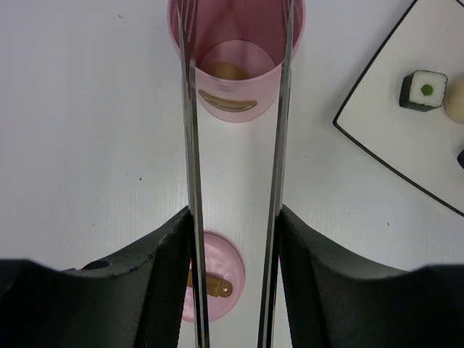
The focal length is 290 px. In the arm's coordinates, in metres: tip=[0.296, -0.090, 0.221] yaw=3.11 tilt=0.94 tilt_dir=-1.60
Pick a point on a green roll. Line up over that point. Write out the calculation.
Green roll: at (424, 90)
Where the gripper would land: (236, 199)
Offset right in the picture ~ 0.222 m
Offset up in the picture ~ 0.128 m
Picture right, in the arm's axes = (cos(yaw), sin(yaw)) = (cos(3.11), sin(3.11)) = (-1.000, 0.032)
Picture up, in the arm's axes = (-sin(yaw), cos(yaw)) = (-0.032, -1.000)
Move = offset right * picture right + offset up * picture up = 0.222 * (-1.000, 0.032) + 0.128 * (-0.032, -1.000) = (-0.226, -0.121) m
Goal = tip + move = (0.296, -0.090) + (-0.226, -0.121) = (0.070, -0.211) m
Distance to move = sqrt((-0.226)**2 + (-0.121)**2) = 0.256 m
Lined up before moving (within 0.02 m)? 0.256 >= 0.02, so no
